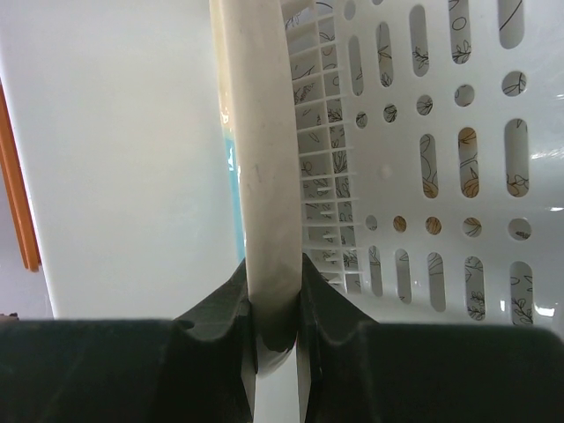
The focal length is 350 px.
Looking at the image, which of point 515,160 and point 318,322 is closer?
point 318,322

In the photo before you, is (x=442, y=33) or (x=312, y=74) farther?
(x=312, y=74)

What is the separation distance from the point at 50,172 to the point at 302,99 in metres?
0.168

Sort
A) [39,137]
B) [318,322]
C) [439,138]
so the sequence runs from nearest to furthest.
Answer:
[318,322] < [439,138] < [39,137]

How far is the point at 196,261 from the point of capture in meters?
0.279

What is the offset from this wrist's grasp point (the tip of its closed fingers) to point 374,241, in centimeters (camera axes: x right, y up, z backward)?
(5.3, 0.4, -4.5)

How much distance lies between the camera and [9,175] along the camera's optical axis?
42.9 cm

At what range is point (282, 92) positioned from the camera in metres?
0.081

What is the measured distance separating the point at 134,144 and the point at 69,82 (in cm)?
5.4

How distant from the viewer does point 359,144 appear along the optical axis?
189mm

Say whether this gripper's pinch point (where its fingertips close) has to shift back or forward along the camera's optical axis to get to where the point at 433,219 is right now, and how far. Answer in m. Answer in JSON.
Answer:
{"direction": "forward", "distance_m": 0.019}

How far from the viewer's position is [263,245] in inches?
3.53

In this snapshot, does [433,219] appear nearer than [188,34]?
Yes

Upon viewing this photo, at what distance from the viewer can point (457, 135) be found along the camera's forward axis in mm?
149

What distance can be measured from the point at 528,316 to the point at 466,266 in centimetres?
3.0

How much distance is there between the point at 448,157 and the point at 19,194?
1.619ft

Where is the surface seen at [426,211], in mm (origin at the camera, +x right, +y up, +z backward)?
(70, 2, -167)

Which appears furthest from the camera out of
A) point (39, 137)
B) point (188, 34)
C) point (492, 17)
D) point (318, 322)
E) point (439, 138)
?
point (188, 34)

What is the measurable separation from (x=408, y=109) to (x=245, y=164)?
0.369 feet

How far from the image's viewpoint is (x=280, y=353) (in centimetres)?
10.5

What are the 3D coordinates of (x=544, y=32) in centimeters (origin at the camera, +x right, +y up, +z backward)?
(9.2, 6.5, -12.1)

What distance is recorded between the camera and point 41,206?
21.9 centimetres

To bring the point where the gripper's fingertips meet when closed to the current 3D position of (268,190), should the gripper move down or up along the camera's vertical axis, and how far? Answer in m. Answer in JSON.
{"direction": "up", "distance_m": 0.025}

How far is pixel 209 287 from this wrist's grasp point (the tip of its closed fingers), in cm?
15.4

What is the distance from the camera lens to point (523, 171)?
0.135m

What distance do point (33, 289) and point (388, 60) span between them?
3.067 ft

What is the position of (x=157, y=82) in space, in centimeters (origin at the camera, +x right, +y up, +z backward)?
(-9.2, 9.8, -25.4)
